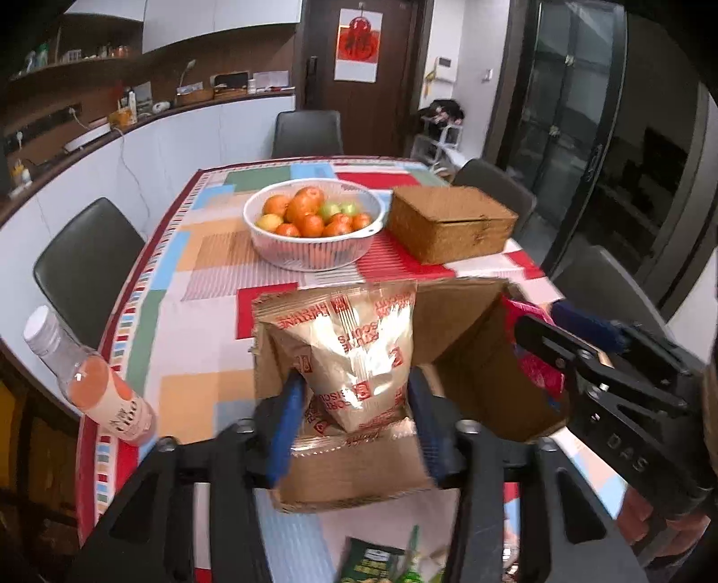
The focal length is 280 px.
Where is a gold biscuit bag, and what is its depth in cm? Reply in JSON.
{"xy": [348, 337], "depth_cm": 10.2}
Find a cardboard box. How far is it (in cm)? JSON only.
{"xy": [442, 223], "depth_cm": 43.7}
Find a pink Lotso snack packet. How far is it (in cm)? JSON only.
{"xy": [542, 375], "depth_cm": 12.3}
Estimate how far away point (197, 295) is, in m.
0.395
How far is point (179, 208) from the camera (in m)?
0.612
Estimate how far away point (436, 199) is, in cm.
49.9
